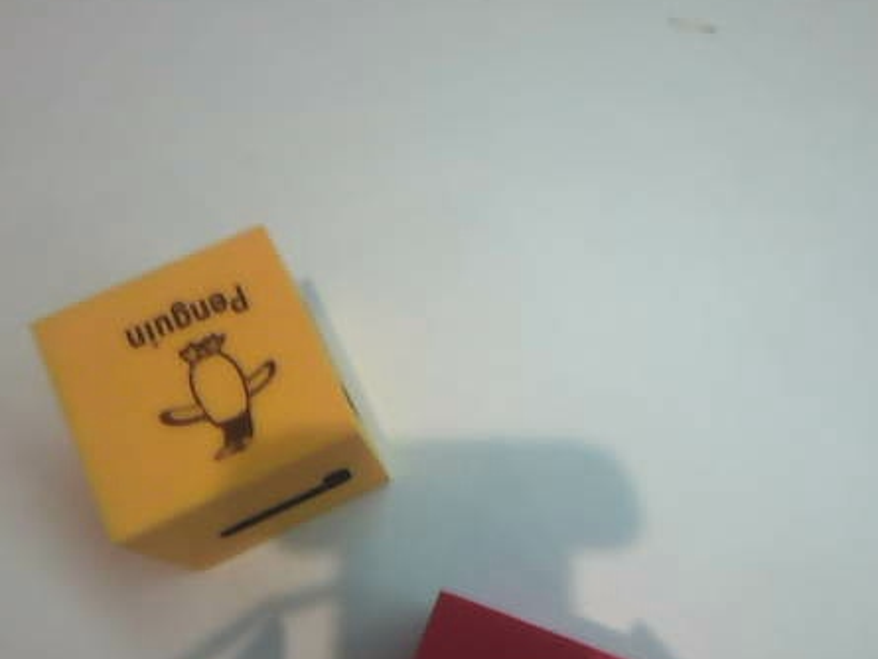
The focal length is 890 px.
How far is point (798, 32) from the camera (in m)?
0.254
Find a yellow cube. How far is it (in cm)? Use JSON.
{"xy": [216, 423], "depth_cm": 17.5}
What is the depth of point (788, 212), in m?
0.239
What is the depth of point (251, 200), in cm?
24.4
